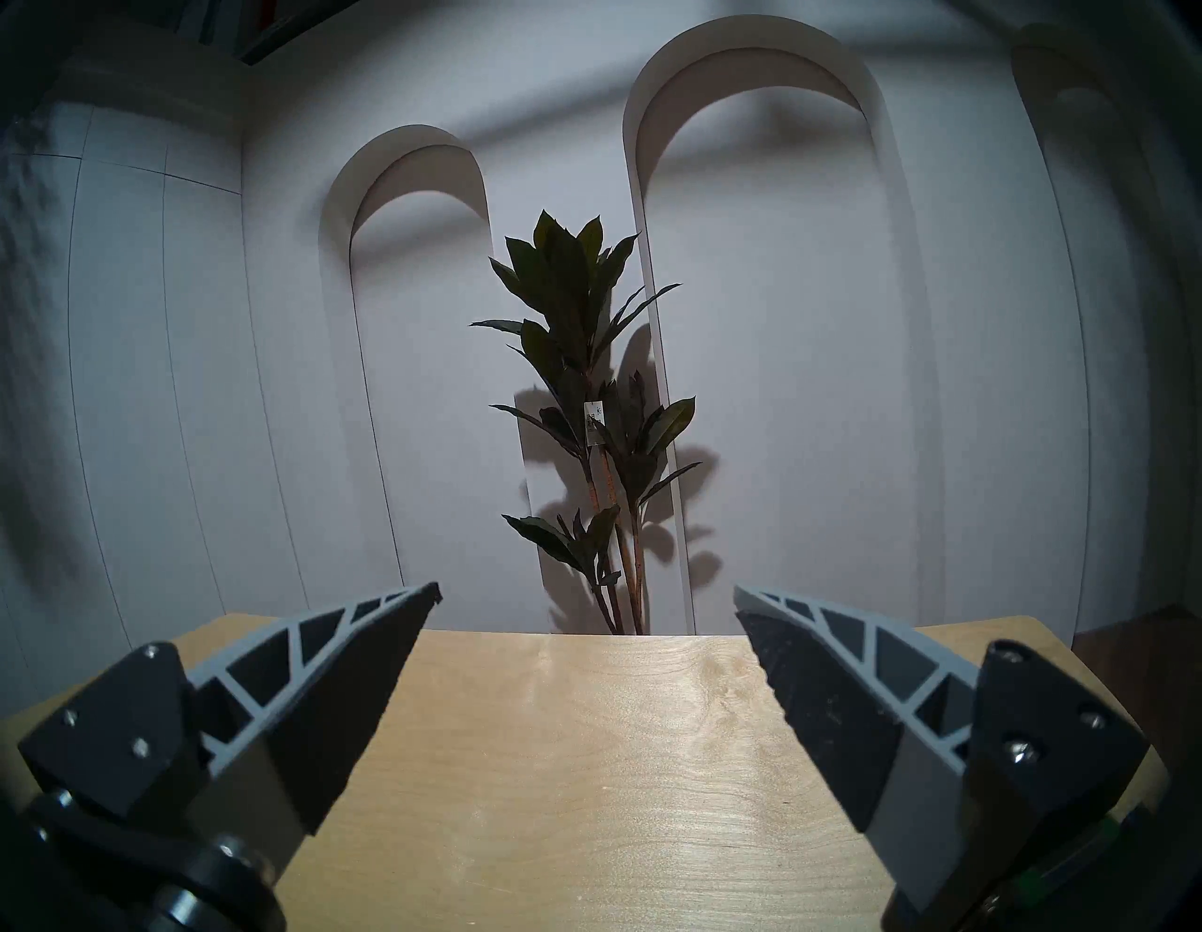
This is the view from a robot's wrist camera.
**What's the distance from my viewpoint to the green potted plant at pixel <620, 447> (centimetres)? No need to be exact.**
136 cm

